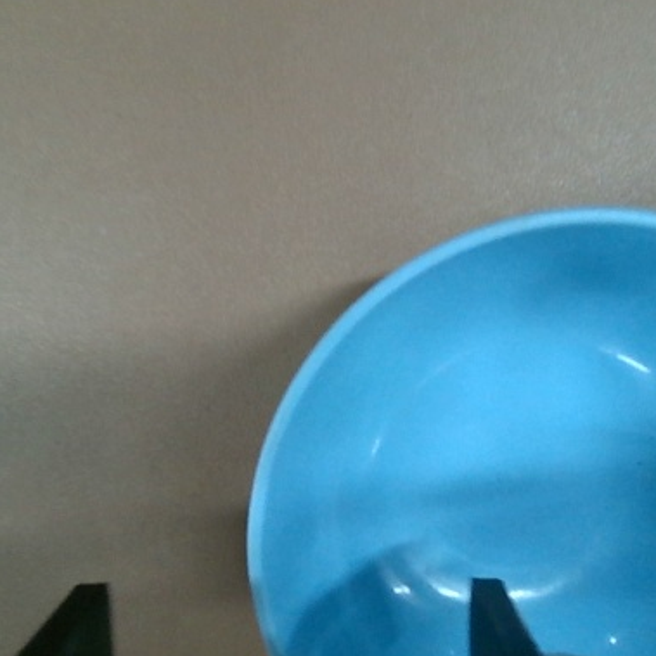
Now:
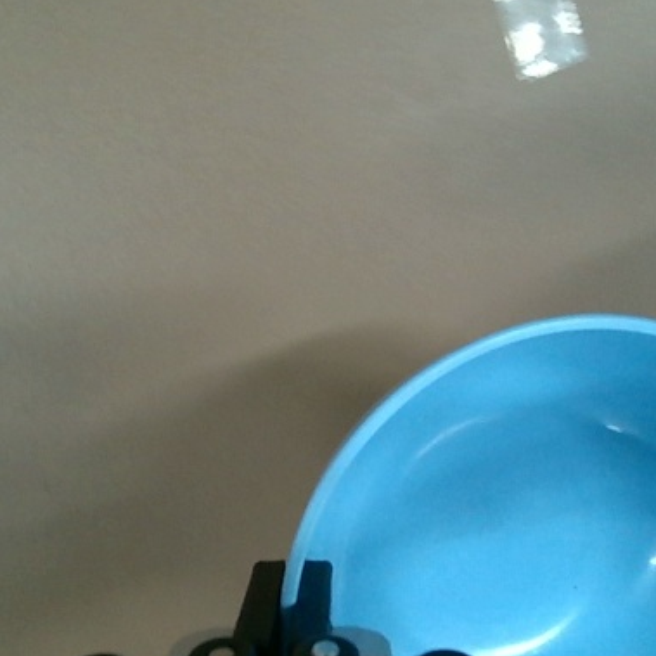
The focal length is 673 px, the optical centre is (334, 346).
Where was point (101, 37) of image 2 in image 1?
[325, 99]
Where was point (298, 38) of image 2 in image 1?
[579, 116]
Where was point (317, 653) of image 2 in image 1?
on the gripper
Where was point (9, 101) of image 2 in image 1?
[199, 172]
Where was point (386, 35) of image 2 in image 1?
out of view
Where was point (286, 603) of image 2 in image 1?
on the gripper
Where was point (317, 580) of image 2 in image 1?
on the gripper
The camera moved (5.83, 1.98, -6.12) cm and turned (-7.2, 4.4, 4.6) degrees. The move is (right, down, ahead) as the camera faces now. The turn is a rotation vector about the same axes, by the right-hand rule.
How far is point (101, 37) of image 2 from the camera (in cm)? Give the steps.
Match in image 1: (325, 99)
Lens distortion: small
With the camera's turn undone = (325, 99) rotated by (7.2, -4.4, -4.6) degrees = (247, 0)
Shift in x = 247 - 101 = 146 px
Pixels from centre = 247 - 334 = -87 px
Depth = (focal length * move right - pixels from centre * move ahead) / shift = (673 * 5.83 - (-87) * (-6.12)) / 146 = (3923.59 - 532.44) / 146 = 3391.15 / 146 = 23.2 cm
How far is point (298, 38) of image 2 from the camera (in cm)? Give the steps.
Match in image 1: (579, 116)
Lens distortion: small
With the camera's turn undone = (579, 116) rotated by (7.2, -4.4, -4.6) degrees = (510, 6)
Shift in x = 510 - 298 = 212 px
Pixels from centre = 510 - 334 = 176 px
Depth = (focal length * move right - pixels from centre * move ahead) / shift = (673 * 5.83 - 176 * (-6.12)) / 212 = (3923.59 - (-1077.12)) / 212 = 5000.71 / 212 = 23.6 cm
